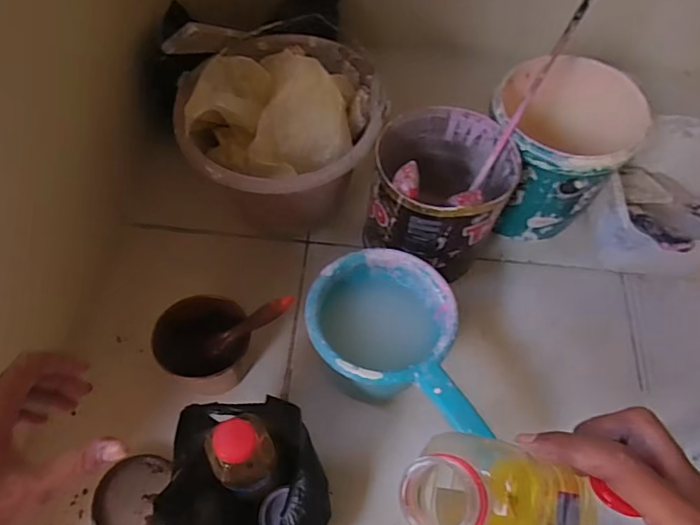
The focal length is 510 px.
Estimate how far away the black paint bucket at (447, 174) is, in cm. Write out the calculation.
Edge pixels: (470, 109), (408, 254)
True span ≈ 18.4 cm
Apparent span = √((470 − 408)² + (254 − 109)²) = 158 px
Distance from the camera = focal length × true span ÷ apparent span = 510 × 18.4 ÷ 158 = 59.4 cm
